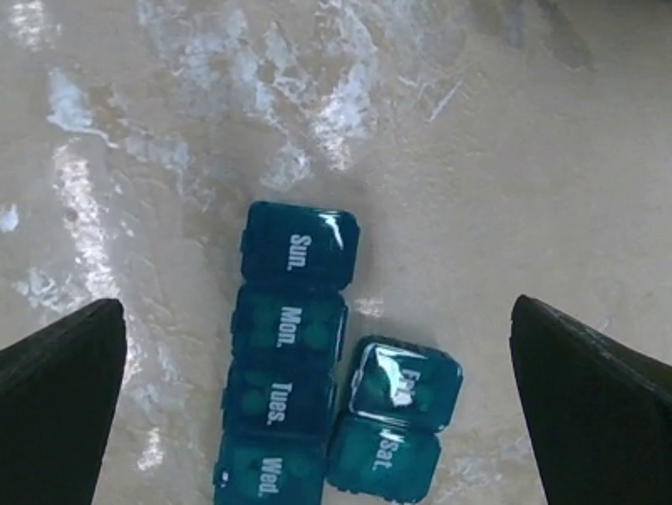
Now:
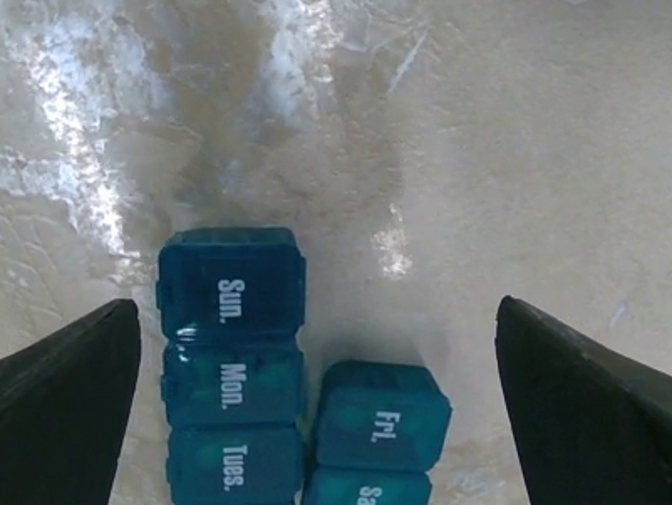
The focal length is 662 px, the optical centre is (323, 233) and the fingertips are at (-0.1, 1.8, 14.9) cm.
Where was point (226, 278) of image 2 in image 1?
[297, 233]
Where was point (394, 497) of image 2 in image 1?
[408, 453]
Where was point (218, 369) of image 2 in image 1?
[280, 311]
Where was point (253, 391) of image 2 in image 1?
[305, 334]
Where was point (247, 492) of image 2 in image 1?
[285, 429]
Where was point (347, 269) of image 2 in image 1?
[385, 256]
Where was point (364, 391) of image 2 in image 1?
[392, 351]
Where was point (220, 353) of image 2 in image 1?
[283, 296]
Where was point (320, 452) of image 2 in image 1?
[351, 400]
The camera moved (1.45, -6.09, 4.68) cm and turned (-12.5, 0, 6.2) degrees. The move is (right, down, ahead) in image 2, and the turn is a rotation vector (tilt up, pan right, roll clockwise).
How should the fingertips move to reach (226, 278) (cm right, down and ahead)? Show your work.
Same point in image 1: (297, 233)
Lens distortion: small
Corrected for the turn = (297, 233) rotated by (12.5, 0, -6.2) degrees = (289, 89)
Parallax in y = 89 - 278 = -189 px
Pixels from centre = 89 - 233 = -144 px
Depth = (focal length · move down - pixels from centre · move ahead) / parallax = (662 · (-6.09) - (-144) · 4.68) / (-189) = (-4031.58 - (-673.92)) / (-189) = -3357.66 / (-189) = 17.8 cm
Right of the camera = (x - centre x) · depth / focal length = (226 - 323) · 17.8 / 662 = -2.6 cm
Down from the camera = (y - centre y) · depth / focal length = (278 - 233) · 17.8 / 662 = 1.2 cm
Offset = (right, down, depth) - fingertips = (-2.6, 1.2, 17.8) - (-0.1, 1.8, 14.9) = (-2.5, -0.6, 2.9) cm
Between the fingers? no
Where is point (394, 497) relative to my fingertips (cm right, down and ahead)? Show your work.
Same point in image 1: (408, 453)
Lens distortion: small
Corrected for the turn = (408, 453) rotated by (12.5, 0, -6.2) degrees = (419, 292)
Parallax in y = 292 - 497 = -205 px
Pixels from centre = 292 - 233 = 59 px
Depth = (focal length · move down - pixels from centre · move ahead) / parallax = (662 · (-6.09) - 59 · 4.68) / (-205) = (-4031.58 - 276.12) / (-205) = -4307.7 / (-205) = 21.0 cm
Right of the camera = (x - centre x) · depth / focal length = (394 - 323) · 21.0 / 662 = 2.3 cm
Down from the camera = (y - centre y) · depth / focal length = (497 - 233) · 21.0 / 662 = 8.4 cm
Offset = (right, down, depth) - fingertips = (2.3, 8.4, 21.0) - (-0.1, 1.8, 14.9) = (2.4, 6.6, 6.1) cm
Between the fingers? no
